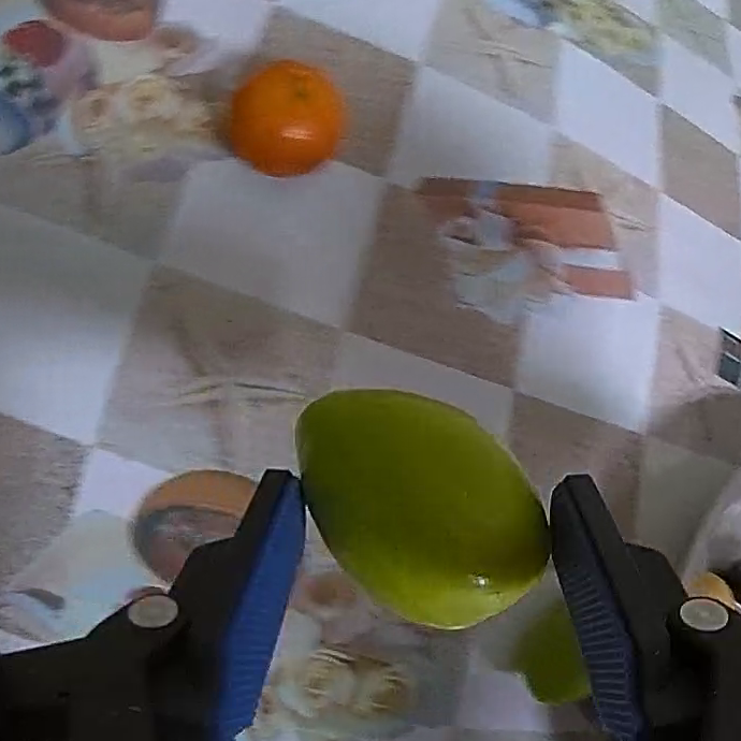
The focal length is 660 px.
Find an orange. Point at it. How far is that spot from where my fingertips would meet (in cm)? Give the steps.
Where the fingertips would meet: at (418, 484), depth ≈ 13.1 cm
Orange: at (286, 112), depth ≈ 19.8 cm
Ahead = object depth − fingertip depth = 19.8 − 13.1 = 6.7 cm
Right of the fingertips ≈ -4.2 cm
Down from the fingertips ≈ -9.8 cm
Straight-line distance = √(ahead² + right² + down²) = √(6.7² + (-4.2)² + (-9.8)²) = 12.6 cm
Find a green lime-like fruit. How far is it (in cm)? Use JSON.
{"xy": [548, 655], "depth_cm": 19.0}
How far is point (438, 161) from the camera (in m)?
0.255
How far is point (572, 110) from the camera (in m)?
0.298
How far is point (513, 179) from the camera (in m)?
0.269
